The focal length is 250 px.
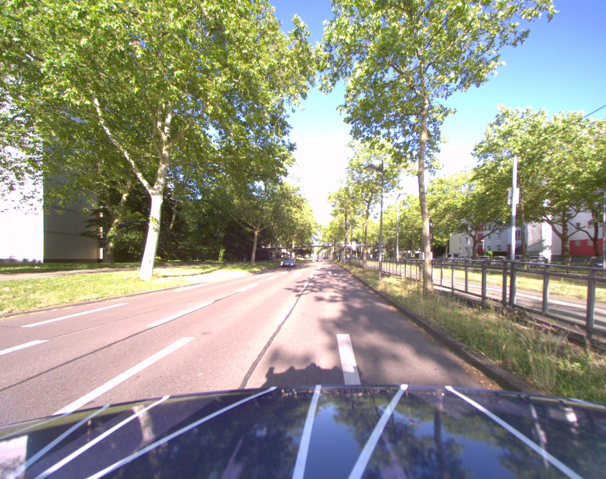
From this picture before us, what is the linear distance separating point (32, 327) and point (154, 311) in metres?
2.63

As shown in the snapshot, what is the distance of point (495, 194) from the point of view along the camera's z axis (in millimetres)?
25582

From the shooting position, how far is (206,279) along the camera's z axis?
17.6 meters

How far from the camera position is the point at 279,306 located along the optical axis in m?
8.59

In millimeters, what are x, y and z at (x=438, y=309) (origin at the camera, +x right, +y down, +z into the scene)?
(3328, 1712, 5861)

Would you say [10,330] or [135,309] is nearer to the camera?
[10,330]

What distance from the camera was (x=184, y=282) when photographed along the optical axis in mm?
14910

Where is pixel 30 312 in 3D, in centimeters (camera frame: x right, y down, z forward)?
(-814, 222, 802)

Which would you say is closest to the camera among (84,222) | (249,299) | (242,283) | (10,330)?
(10,330)

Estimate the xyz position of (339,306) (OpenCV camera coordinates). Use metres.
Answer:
(1.23, 2.23, 8.20)

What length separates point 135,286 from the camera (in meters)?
12.5

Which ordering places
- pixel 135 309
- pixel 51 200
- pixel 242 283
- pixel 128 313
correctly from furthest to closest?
pixel 51 200, pixel 242 283, pixel 135 309, pixel 128 313

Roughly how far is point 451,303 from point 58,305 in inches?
464

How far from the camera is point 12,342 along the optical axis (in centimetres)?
565

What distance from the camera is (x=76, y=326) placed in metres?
6.74

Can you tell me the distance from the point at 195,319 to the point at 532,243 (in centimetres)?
5471

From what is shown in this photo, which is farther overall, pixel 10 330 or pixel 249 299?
pixel 249 299

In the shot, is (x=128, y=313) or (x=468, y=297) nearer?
(x=468, y=297)

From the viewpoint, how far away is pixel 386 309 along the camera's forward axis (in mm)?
7326

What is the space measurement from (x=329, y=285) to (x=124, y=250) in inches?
942

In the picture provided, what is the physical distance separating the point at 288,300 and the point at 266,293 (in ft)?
7.91

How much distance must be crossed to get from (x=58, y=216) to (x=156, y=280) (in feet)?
81.6

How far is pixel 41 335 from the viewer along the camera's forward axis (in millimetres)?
6101
